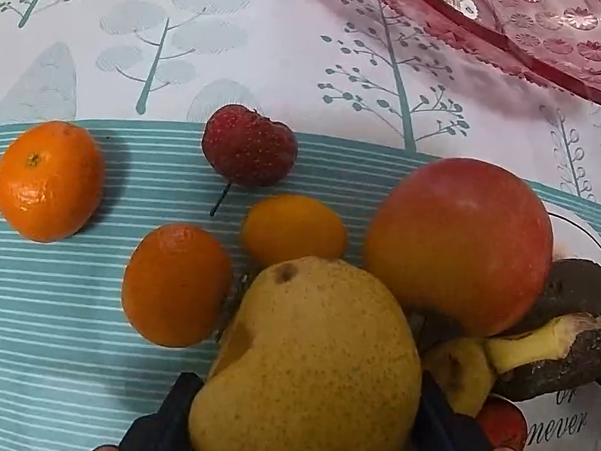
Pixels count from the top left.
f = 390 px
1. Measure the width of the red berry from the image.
3.5 centimeters
